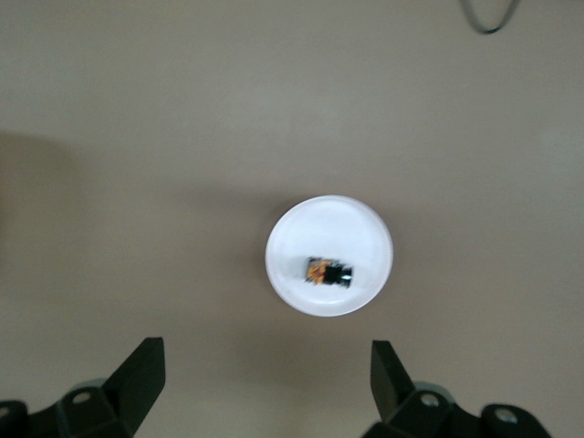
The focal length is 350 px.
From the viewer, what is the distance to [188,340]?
1.837 ft

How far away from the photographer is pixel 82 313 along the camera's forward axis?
1.814ft

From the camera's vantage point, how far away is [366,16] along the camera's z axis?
1.549 ft

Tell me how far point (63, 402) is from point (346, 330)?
491mm

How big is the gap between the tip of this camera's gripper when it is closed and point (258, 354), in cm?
43.1

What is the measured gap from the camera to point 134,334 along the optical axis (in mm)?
559

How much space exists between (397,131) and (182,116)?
306mm

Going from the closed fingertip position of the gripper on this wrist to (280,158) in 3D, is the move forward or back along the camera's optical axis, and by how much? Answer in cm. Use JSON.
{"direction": "forward", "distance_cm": 34.4}

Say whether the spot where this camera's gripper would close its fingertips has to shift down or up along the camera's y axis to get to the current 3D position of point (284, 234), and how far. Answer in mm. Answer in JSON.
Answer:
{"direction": "up", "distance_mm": 39}

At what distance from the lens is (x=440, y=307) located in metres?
0.547

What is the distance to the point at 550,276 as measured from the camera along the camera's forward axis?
21.10 inches

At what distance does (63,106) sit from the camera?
1.629ft

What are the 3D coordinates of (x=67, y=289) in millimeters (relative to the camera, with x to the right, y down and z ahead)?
(-355, 108, 546)

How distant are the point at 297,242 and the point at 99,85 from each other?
358 millimetres

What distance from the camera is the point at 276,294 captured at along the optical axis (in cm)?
54.6

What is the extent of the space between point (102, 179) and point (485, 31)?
1.892 feet

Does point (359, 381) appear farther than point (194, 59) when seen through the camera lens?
Yes

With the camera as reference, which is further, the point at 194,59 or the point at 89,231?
the point at 89,231

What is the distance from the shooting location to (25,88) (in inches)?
19.39

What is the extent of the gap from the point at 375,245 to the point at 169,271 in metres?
0.314

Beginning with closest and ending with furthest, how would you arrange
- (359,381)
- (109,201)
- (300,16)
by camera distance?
(300,16) → (109,201) → (359,381)

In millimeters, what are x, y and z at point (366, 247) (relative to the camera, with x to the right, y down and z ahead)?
(106, 40, 523)

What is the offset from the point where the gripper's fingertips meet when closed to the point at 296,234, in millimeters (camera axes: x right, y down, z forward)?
(13, -40, 356)

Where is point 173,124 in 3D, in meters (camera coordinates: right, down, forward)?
(-0.171, -0.136, 0.500)

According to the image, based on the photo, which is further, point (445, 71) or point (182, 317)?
point (182, 317)

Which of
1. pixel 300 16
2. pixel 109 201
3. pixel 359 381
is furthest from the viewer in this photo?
pixel 359 381

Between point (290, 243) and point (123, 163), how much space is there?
0.883 feet
